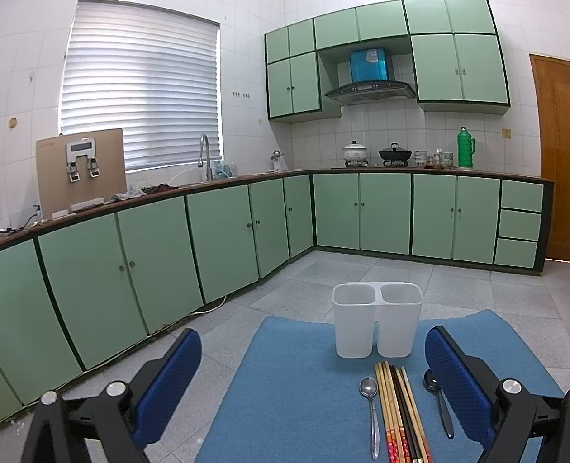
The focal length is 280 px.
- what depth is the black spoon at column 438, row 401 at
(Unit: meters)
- 0.314 m
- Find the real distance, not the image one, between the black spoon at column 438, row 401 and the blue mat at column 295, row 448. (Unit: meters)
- 0.226 m
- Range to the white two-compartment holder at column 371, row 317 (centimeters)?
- 41.8 cm
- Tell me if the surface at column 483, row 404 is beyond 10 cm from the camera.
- no
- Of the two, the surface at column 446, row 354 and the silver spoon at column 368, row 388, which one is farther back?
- the silver spoon at column 368, row 388
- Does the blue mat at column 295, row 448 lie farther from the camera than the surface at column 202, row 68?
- no
